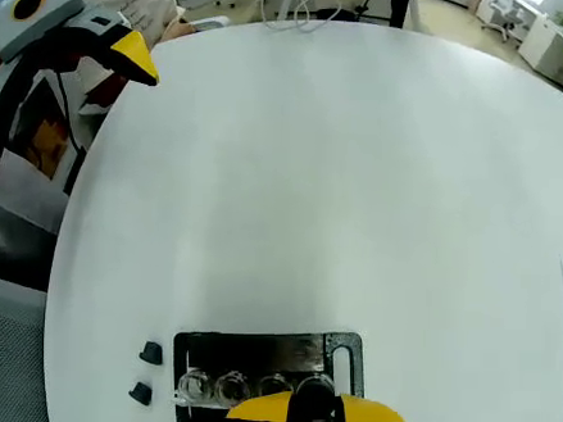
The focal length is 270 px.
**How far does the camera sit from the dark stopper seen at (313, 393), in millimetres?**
108 millimetres.

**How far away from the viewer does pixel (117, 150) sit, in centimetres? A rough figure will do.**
Approximately 29 centimetres.

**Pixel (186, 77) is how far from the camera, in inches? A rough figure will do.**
About 13 inches.

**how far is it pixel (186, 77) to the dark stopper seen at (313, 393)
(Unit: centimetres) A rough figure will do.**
Around 40 centimetres, point to point.

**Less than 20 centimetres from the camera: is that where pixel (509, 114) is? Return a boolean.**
false

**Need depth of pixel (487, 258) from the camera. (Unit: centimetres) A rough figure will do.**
Somewhere near 19 centimetres.

